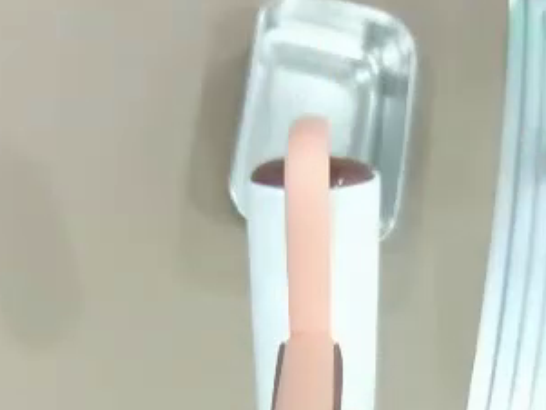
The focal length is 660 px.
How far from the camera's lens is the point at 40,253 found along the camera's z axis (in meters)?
0.47

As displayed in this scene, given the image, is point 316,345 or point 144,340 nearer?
point 316,345

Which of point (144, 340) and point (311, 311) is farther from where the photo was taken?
point (144, 340)

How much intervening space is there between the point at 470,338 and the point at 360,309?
377 millimetres

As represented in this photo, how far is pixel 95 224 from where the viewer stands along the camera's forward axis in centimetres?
48.4

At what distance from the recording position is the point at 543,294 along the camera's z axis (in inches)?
28.81

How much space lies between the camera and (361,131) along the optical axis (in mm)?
544

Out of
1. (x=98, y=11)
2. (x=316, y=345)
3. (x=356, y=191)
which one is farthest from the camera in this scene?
(x=98, y=11)

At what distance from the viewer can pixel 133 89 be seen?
50.6 cm

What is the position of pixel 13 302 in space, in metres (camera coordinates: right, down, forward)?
(-0.193, 0.068, 0.460)

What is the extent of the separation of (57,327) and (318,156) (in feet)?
1.16

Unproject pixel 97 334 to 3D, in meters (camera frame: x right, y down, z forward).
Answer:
(-0.131, 0.094, 0.472)

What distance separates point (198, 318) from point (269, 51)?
0.22 metres

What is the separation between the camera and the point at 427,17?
581 millimetres

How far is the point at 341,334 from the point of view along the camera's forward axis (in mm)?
196

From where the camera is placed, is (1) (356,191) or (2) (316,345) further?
(1) (356,191)

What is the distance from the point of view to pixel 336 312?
19.1cm

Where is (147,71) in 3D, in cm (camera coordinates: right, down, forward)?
(-9.9, -10.7, 51.1)

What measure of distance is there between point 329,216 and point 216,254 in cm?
32.2

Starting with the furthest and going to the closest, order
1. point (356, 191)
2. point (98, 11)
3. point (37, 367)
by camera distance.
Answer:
point (98, 11), point (37, 367), point (356, 191)

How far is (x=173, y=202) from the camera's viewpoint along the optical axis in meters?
0.50

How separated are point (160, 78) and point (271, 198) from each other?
1.117 ft

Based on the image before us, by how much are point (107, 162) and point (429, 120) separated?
0.898 ft
